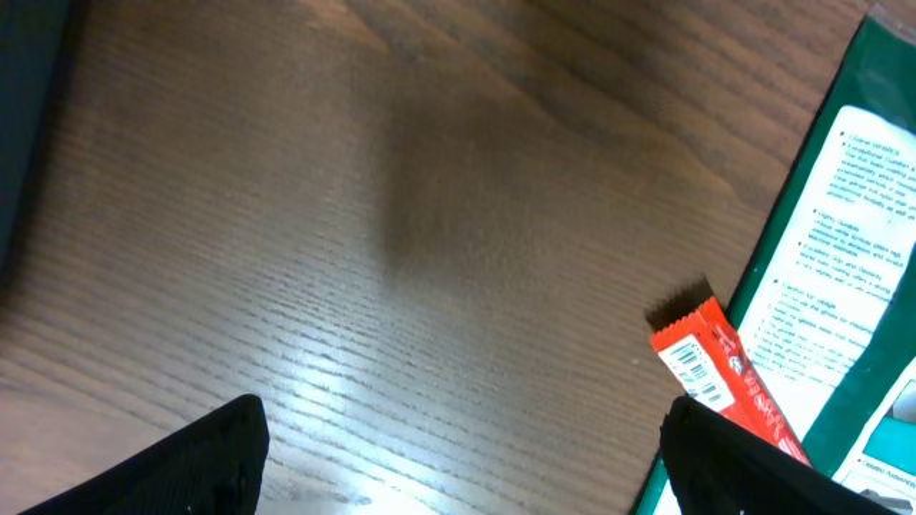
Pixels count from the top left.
The red stick packet at pixel column 697, row 348 lands on which side, right or left, if the image is flipped top-to-bottom? Answer in JSON.
=> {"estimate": "right"}
Would it be wrong to say the gripper is to the right of the red stick packet at pixel column 697, row 348 in the wrist camera image? Answer in JSON.
=> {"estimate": "yes"}
Suppose the green packet at pixel column 822, row 308 gets nudged to the left in the picture; would it end up more centred? Answer in JSON.
=> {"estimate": "yes"}
